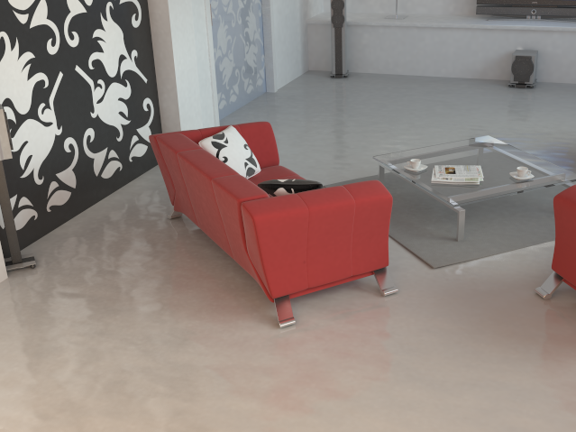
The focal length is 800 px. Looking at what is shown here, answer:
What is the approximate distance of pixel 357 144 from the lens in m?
7.60

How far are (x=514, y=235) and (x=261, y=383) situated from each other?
2.38 m

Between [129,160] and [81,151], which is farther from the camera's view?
[129,160]

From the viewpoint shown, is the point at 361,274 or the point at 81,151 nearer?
the point at 361,274

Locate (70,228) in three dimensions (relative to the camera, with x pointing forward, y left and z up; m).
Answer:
(6.04, 1.64, -0.10)

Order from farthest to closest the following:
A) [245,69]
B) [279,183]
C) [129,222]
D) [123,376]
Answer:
[245,69], [129,222], [279,183], [123,376]

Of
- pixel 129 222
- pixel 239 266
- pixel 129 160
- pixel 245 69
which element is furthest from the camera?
pixel 245 69

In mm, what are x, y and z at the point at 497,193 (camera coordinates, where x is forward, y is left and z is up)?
(5549, -1451, 156)

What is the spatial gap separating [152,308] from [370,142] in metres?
3.45

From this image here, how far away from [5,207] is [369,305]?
2.47m

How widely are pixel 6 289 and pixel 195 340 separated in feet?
4.87

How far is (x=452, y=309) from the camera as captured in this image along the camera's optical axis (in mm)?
4690

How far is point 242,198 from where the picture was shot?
4.46 meters

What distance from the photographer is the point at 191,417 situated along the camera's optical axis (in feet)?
12.6

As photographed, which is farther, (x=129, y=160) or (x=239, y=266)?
(x=129, y=160)

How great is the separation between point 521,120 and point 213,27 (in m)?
3.26

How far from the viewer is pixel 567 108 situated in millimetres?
8403

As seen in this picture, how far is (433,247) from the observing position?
17.9 feet

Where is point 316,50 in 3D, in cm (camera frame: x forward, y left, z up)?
(1040, -37, 214)

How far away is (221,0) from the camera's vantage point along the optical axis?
27.2 ft

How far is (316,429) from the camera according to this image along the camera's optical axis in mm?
3724

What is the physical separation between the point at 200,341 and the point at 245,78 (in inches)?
199

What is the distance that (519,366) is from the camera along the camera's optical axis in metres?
4.13
